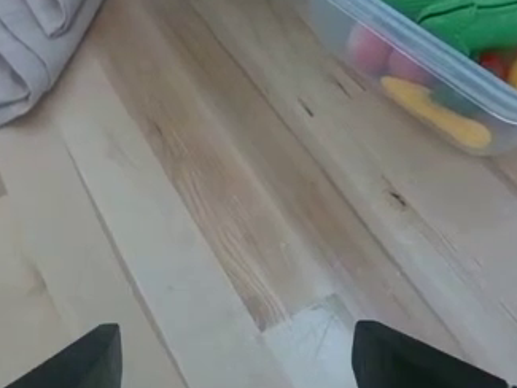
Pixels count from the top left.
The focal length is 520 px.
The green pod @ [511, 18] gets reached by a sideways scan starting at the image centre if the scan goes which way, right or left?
right
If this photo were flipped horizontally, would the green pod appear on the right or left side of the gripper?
left
